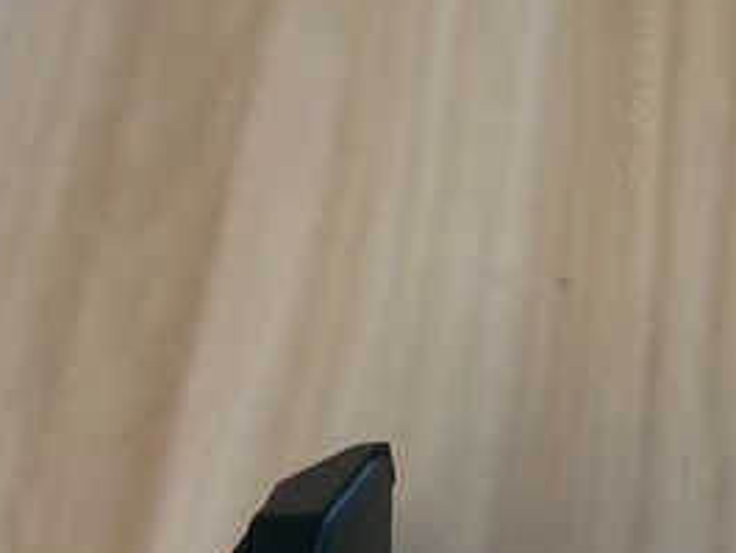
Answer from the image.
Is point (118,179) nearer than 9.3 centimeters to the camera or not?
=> No
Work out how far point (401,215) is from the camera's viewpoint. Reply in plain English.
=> Close to 19.9 centimeters.
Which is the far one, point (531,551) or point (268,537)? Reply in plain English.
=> Probably point (531,551).
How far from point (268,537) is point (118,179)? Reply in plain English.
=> Around 13.7 centimeters.
